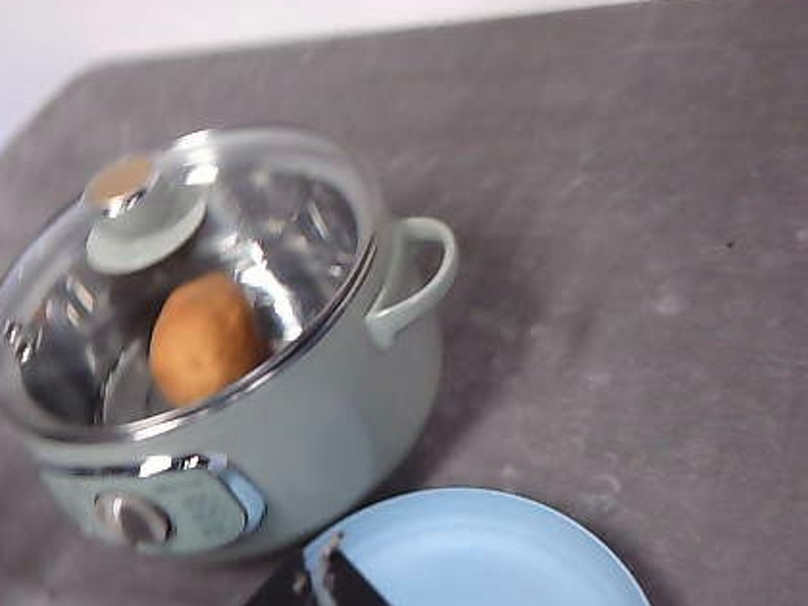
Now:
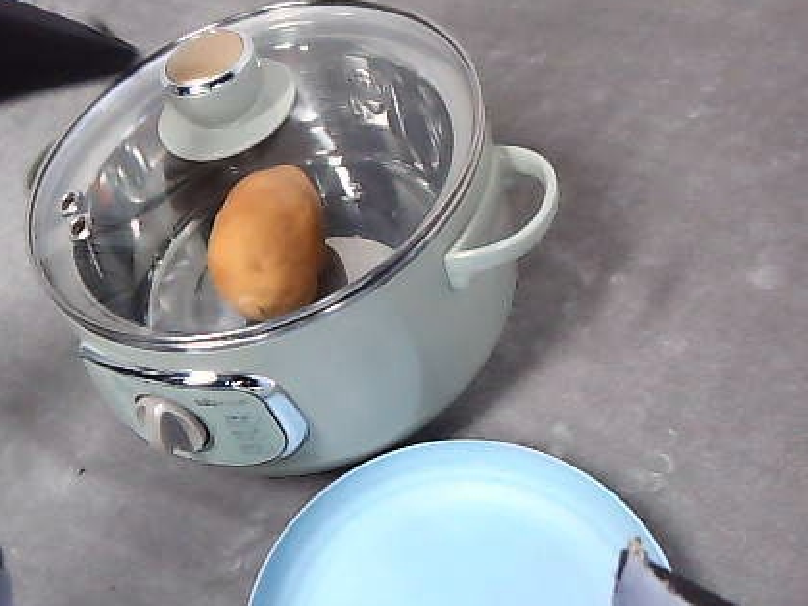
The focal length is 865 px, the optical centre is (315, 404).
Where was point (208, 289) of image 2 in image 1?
[157, 397]
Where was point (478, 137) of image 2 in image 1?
[376, 212]
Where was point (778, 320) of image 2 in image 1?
[687, 340]
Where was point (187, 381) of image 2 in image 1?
[142, 471]
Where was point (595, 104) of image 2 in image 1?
[489, 188]
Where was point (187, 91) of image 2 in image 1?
[108, 213]
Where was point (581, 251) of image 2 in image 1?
[499, 312]
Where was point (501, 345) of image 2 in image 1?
[440, 406]
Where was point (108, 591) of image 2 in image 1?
out of view
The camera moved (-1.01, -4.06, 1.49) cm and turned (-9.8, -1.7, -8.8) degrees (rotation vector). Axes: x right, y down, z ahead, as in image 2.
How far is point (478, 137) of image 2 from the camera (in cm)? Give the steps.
Same point in image 1: (376, 212)
Lens distortion: small
With the camera's turn undone = (376, 212) rotated by (9.8, 1.7, 8.8) degrees = (448, 63)
Shift in y = 63 - 137 = -74 px
Pixels from centre = 63 - 404 = -341 px
Depth = (focal length * move down - pixels from centre * move ahead) / shift = (865 * (-4.06) - (-341) * 1.49) / (-74) = (-3511.9 - (-508.09)) / (-74) = -3003.81 / (-74) = 40.6 cm
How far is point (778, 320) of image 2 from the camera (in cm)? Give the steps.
Same point in image 1: (687, 340)
Lens distortion: small
With the camera's turn undone = (687, 340) rotated by (9.8, 1.7, 8.8) degrees = (744, 249)
Shift in y = 249 - 320 = -71 px
Pixels from centre = 249 - 404 = -155 px
Depth = (focal length * move down - pixels from centre * move ahead) / shift = (865 * (-4.06) - (-155) * 1.49) / (-71) = (-3511.9 - (-230.95)) / (-71) = -3280.95 / (-71) = 46.2 cm
